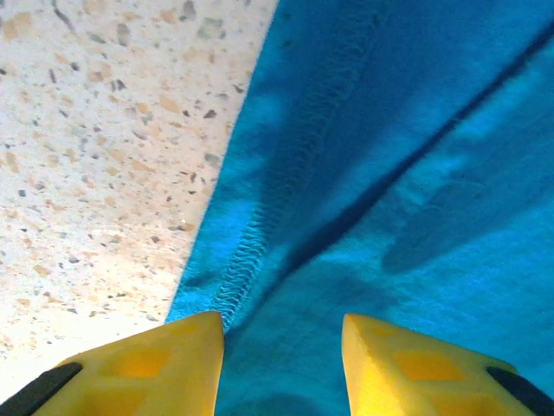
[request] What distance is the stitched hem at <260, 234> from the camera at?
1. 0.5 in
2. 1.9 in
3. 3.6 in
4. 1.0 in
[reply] 3
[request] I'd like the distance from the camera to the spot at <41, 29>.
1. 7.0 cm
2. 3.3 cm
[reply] 1
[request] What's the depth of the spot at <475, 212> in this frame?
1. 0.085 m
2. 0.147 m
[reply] 1
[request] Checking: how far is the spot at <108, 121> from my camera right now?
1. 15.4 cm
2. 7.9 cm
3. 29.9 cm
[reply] 2
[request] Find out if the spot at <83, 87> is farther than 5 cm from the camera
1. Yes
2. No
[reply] 1
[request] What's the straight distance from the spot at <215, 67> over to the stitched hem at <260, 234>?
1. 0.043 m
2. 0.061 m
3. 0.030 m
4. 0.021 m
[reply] 1
